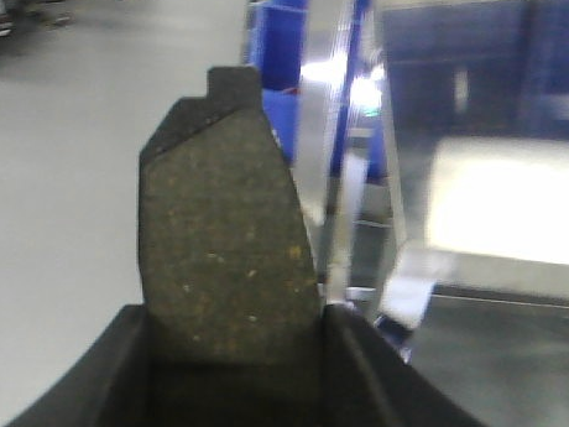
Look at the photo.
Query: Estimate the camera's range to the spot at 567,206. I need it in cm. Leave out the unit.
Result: 52.4
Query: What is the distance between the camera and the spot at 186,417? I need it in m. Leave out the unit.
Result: 0.116
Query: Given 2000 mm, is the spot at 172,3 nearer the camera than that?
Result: No
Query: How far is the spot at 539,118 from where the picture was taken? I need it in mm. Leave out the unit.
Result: 622
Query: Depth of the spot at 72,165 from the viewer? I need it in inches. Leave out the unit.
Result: 67.2
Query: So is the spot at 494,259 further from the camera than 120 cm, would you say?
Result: No
